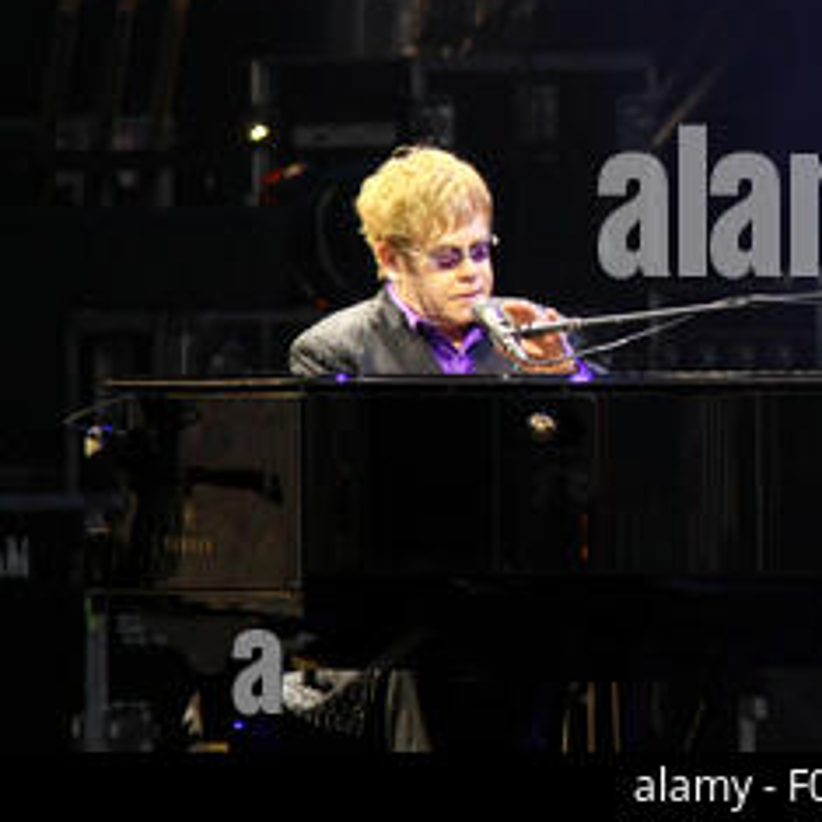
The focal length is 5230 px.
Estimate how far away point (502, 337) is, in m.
10.09
